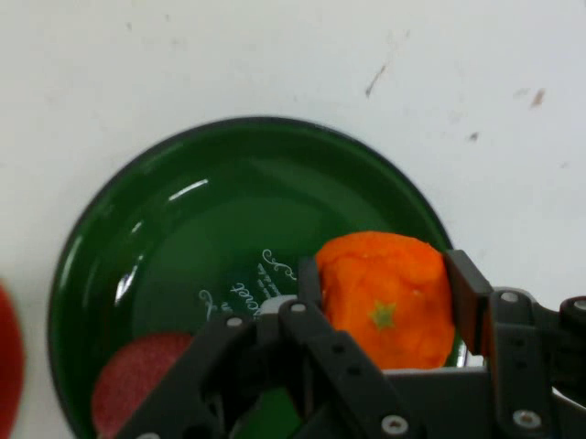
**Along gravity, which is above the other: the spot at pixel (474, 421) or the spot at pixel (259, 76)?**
The spot at pixel (474, 421) is higher.

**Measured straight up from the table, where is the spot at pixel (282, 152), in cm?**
It's 1.9 cm up.

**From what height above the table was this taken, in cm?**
It's 33.3 cm up.

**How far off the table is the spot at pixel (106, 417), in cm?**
It's 5.9 cm up.

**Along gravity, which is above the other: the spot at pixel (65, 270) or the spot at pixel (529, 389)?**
It's the spot at pixel (529, 389).

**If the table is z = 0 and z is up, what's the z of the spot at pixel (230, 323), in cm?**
It's 19.1 cm up.

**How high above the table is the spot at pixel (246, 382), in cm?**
It's 18.9 cm up.

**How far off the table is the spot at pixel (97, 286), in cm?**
Its height is 1.8 cm.

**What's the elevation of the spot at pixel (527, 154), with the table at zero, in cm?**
Its height is 0.0 cm.

